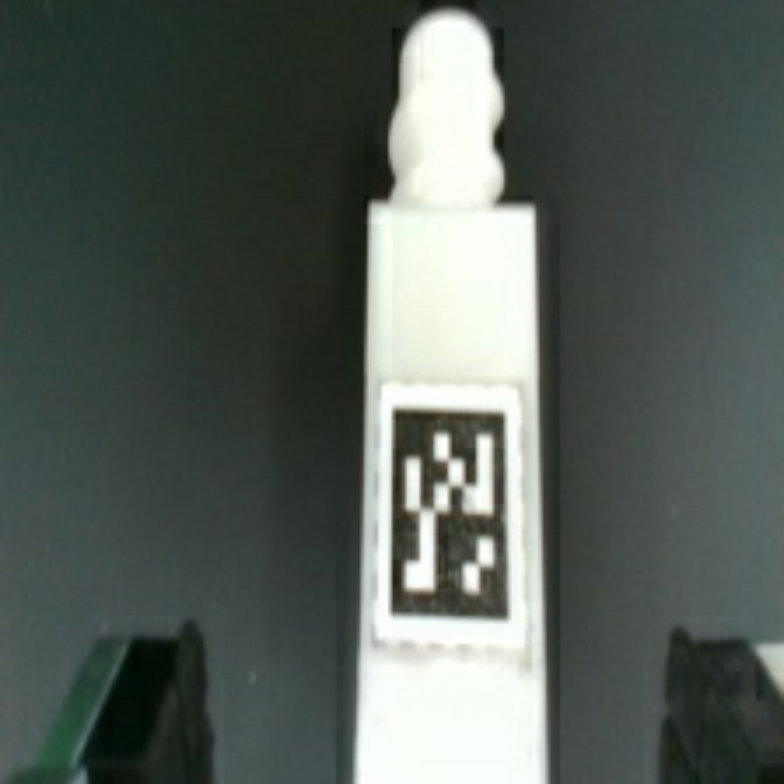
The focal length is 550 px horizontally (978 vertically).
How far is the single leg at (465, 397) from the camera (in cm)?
9.6
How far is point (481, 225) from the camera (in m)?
0.102
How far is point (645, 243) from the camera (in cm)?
13.3
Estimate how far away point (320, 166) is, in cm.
13.8
